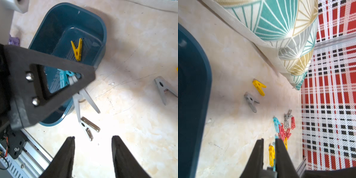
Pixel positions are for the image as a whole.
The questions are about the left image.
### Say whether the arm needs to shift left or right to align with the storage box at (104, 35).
right

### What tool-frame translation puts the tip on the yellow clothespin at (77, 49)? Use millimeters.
44 mm to the left, 55 mm up, 211 mm forward

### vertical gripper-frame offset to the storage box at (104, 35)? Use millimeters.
86 mm up

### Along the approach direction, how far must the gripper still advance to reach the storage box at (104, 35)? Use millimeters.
148 mm

